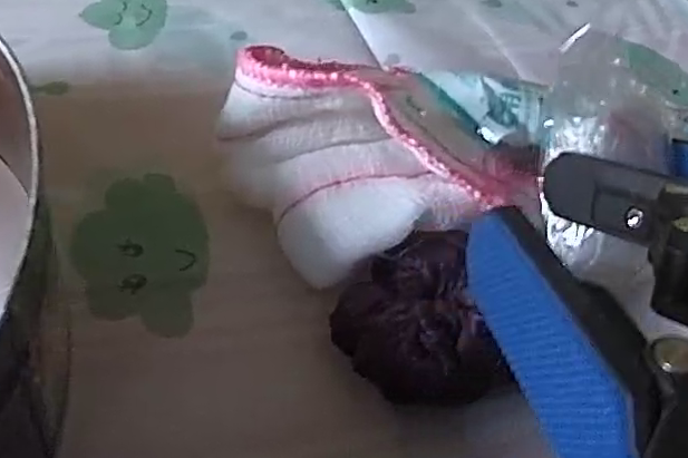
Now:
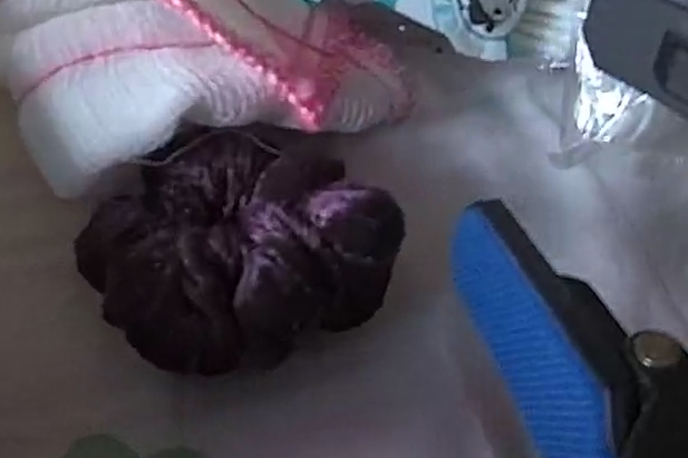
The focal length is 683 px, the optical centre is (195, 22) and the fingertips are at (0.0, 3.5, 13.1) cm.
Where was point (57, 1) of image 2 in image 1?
[303, 141]
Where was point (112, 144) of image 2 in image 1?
[366, 242]
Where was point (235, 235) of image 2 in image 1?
[453, 304]
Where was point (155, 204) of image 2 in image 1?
[390, 287]
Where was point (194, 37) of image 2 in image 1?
[415, 168]
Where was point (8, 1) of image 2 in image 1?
[262, 140]
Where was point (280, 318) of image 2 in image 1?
[489, 359]
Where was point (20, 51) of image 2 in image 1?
[285, 177]
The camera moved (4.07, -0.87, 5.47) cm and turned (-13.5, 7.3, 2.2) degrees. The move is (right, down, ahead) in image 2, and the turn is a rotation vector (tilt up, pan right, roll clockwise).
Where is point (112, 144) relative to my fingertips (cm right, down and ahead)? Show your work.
Same point in image 1: (366, 242)
Lens distortion: too large to triangulate
Depth by eye ≈ 13.3 cm
Right of the camera = (x − centre x) × depth / focal length = (112 − 195) × 13.3 / 683 = -1.6 cm
Down from the camera = (y − centre y) × depth / focal length = (144 − 22) × 13.3 / 683 = 2.4 cm
From the fingertips = (right, down, depth) − fingertips = (-1.6, 2.4, 13.3) − (0.0, 3.5, 13.1) = (-1.6, -1.1, 0.2) cm
Between the fingers? maybe
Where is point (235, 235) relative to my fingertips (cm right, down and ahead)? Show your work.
Same point in image 1: (453, 304)
Lens distortion: too large to triangulate
Depth by eye ≈ 12.3 cm
Right of the camera ≈ 0.7 cm
Down from the camera ≈ 4.0 cm
From the fingertips = (right, down, depth) − fingertips = (0.7, 4.0, 12.3) − (0.0, 3.5, 13.1) = (0.7, 0.5, -0.8) cm
Between the fingers? yes
